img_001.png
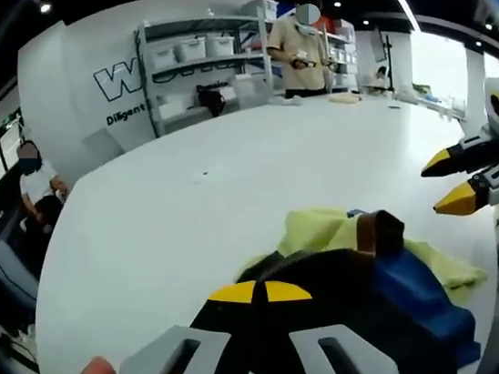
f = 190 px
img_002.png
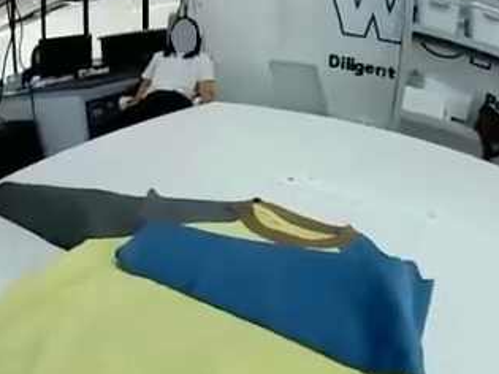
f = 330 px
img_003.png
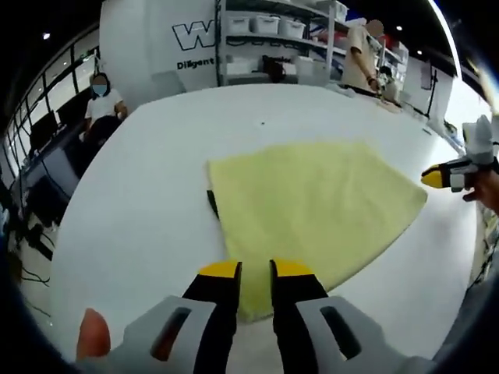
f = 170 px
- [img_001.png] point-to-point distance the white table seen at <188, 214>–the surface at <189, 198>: 4.6 centimetres
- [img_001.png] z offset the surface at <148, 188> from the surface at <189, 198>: 6.8 centimetres
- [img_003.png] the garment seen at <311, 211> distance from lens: 18.2 centimetres
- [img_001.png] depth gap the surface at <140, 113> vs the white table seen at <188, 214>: 171.8 centimetres
